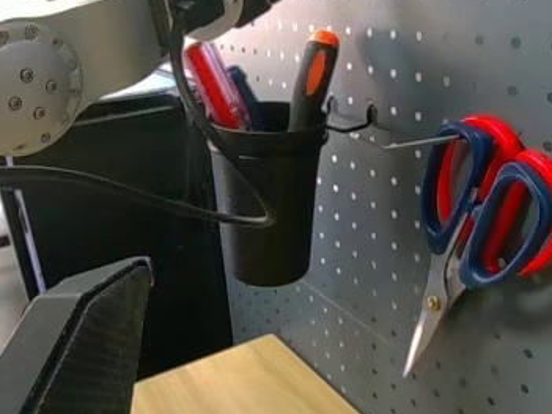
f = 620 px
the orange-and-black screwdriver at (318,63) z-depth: 371 millimeters
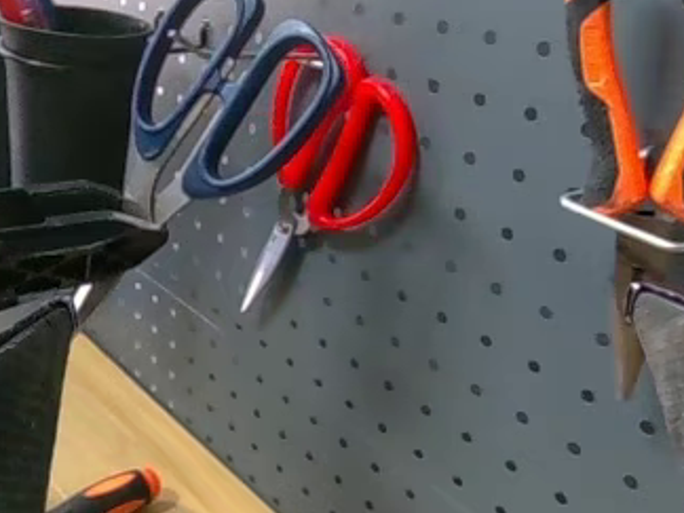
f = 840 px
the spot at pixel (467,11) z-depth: 326 millimeters
